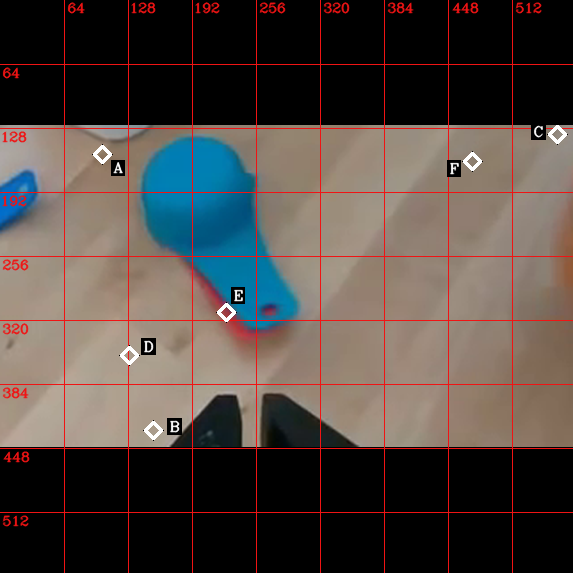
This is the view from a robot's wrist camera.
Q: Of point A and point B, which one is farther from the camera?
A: point A
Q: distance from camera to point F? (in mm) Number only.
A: 360
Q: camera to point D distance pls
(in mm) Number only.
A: 297
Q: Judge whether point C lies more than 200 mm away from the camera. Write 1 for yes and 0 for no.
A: 1
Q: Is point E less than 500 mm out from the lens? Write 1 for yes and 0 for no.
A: 1
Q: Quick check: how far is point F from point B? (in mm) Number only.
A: 238
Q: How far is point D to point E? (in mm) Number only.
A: 57
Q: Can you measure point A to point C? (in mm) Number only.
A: 279
